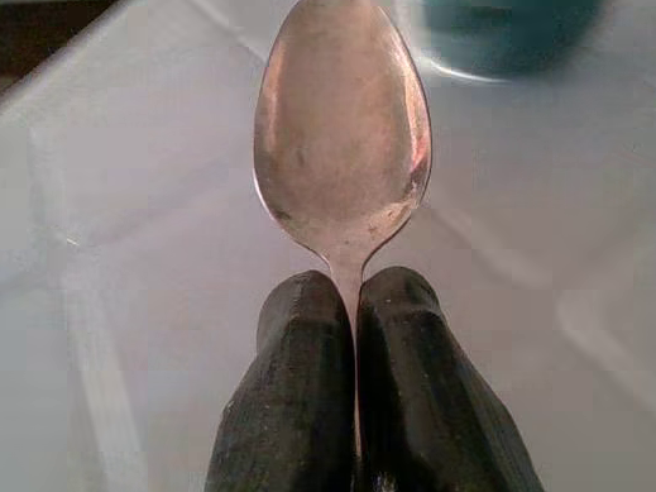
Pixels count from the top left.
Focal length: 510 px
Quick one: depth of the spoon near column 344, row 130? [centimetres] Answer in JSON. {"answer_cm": 11.9}
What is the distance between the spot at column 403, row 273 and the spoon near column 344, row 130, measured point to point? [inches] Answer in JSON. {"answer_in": 1.6}
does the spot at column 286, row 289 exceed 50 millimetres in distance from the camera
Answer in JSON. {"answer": true}
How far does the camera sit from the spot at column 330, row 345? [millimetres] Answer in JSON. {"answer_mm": 70}
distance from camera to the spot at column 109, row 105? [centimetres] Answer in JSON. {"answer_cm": 22.3}
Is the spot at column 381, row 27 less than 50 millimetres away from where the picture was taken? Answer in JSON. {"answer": false}
